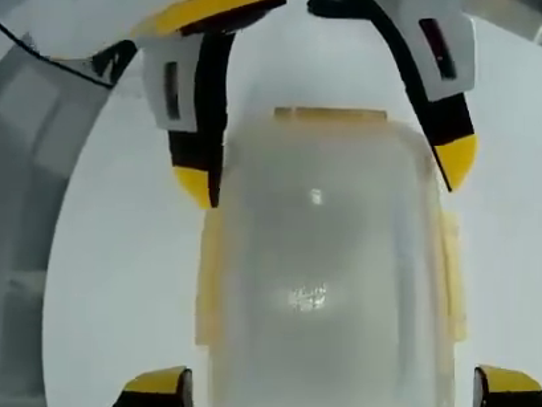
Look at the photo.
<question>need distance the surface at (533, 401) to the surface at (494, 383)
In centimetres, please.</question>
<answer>1.8 centimeters</answer>
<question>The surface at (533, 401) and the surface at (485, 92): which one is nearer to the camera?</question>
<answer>the surface at (533, 401)</answer>
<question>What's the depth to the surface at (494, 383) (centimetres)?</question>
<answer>5.9 centimeters</answer>
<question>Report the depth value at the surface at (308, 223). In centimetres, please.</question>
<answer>17.7 centimeters</answer>
